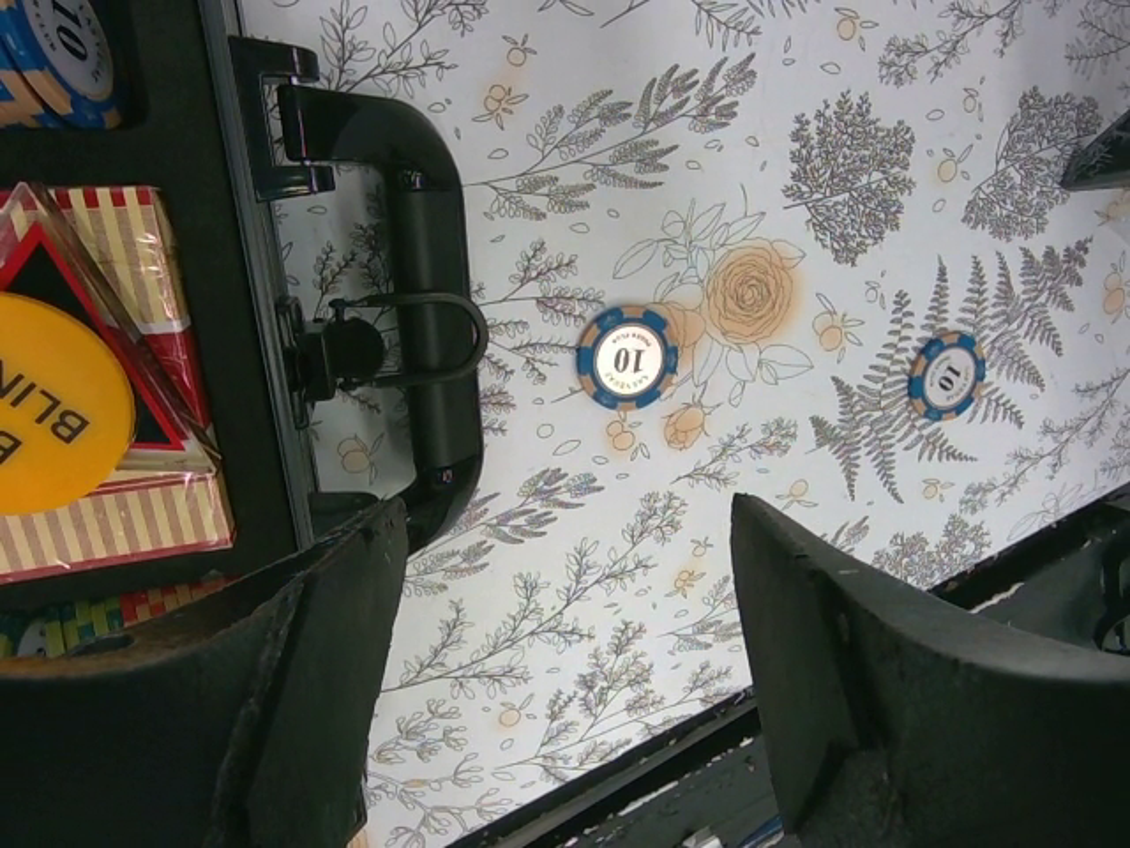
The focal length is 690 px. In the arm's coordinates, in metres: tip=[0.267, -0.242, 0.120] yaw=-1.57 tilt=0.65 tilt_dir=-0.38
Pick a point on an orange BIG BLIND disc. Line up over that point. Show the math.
Orange BIG BLIND disc: pixel (64, 384)
Where the gripper would land: (485, 403)
Gap right in the picture: about -0.101 m
Gap up in the picture: about 0.028 m
Picture right, in the arm's axes = (cos(yaw), sin(yaw)) = (cos(-1.57), sin(-1.57)) = (0.001, -1.000)
Picture up, in the arm's axes = (-sin(yaw), cos(yaw)) = (1.000, 0.001)
Move = gap right * picture right + gap up * picture up = -0.101 * (0.001, -1.000) + 0.028 * (1.000, 0.001) = (0.028, 0.101) m
New position = tip + move = (0.267, -0.242) + (0.028, 0.101) = (0.295, -0.141) m
Length of the move = sqrt(0.028^2 + 0.101^2) = 0.105 m
Lined up before moving (within 0.02 m)? 0.105 >= 0.02, so no
